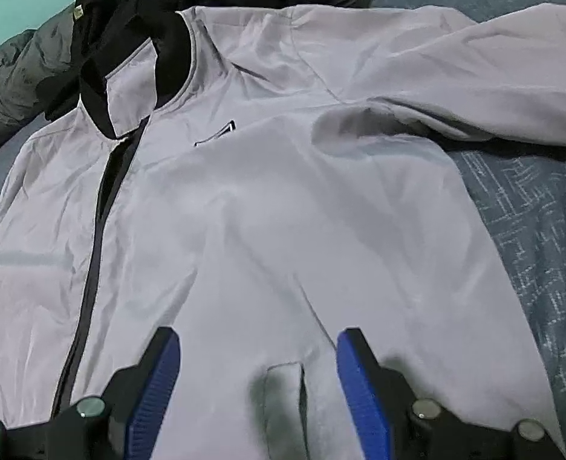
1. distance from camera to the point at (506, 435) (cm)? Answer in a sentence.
The camera is separated from the point at (506, 435) by 6.6 centimeters.
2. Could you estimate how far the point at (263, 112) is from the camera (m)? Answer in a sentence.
The camera is separated from the point at (263, 112) by 0.272 meters.
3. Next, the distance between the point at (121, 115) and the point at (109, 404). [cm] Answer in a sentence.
The segment joining the point at (121, 115) and the point at (109, 404) has a length of 40.1 centimeters.
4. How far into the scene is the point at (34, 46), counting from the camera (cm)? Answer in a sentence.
Measured from the camera, the point at (34, 46) is 69.7 centimeters away.
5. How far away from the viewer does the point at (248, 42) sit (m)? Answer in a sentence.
The point at (248, 42) appears at a camera distance of 0.333 meters.
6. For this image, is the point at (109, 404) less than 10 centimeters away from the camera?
Yes.
